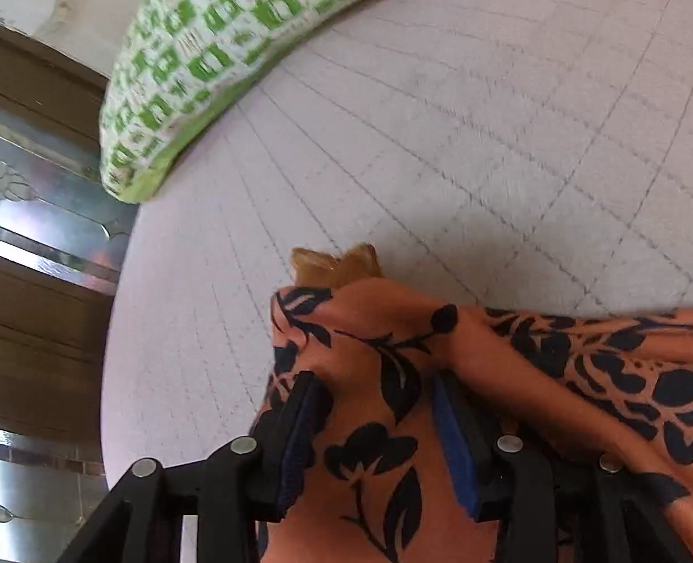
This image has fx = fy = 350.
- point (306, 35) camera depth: 31.5 cm
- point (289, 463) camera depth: 7.4 cm
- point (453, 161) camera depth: 17.3 cm
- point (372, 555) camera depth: 8.2 cm
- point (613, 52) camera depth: 12.2 cm
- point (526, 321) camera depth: 10.9 cm
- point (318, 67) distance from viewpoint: 30.0 cm
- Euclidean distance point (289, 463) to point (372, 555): 4.6 cm
